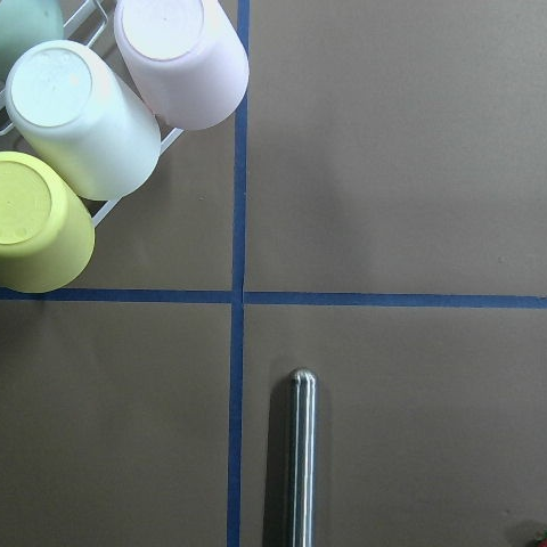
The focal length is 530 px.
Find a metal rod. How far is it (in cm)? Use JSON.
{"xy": [302, 407], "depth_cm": 39.1}
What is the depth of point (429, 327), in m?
0.411
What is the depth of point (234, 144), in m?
0.428
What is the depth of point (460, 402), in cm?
40.5
